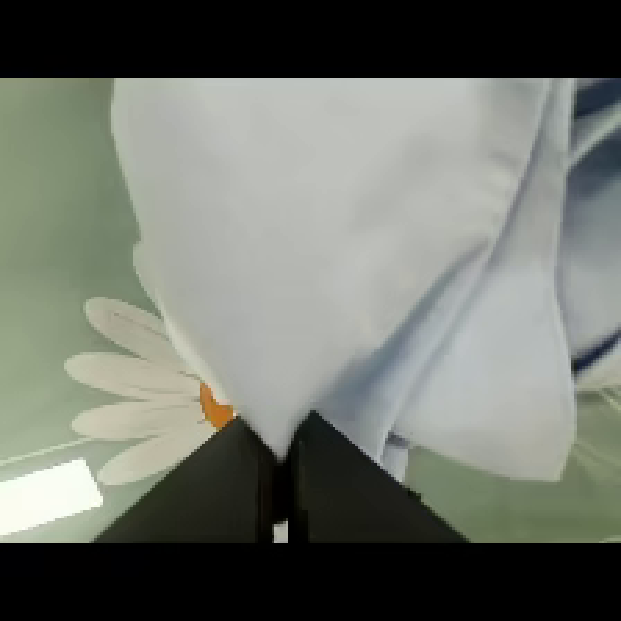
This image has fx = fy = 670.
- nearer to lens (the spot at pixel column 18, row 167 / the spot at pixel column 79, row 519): the spot at pixel column 18, row 167
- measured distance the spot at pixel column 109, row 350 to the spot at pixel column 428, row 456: 120 millimeters
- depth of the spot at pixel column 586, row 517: 270 millimeters
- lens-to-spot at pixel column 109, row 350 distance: 206 millimeters
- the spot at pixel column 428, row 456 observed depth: 244 millimeters
